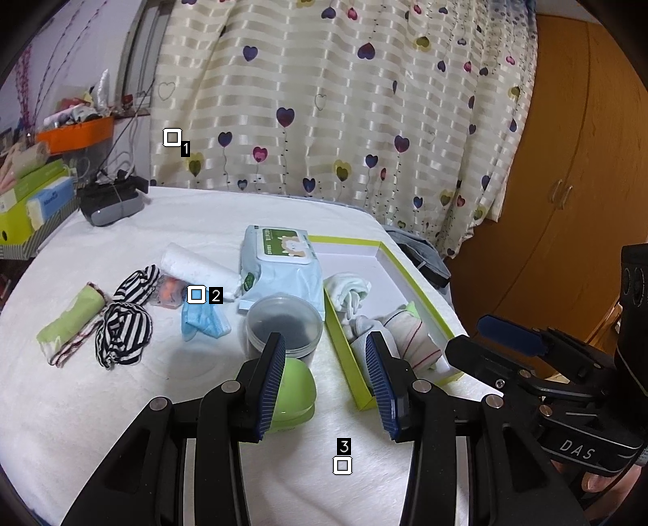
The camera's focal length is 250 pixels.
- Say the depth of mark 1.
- It's 50.5 centimetres away.
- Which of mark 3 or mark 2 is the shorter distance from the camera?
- mark 3
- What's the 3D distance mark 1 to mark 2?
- Straight line: 53.9 centimetres.
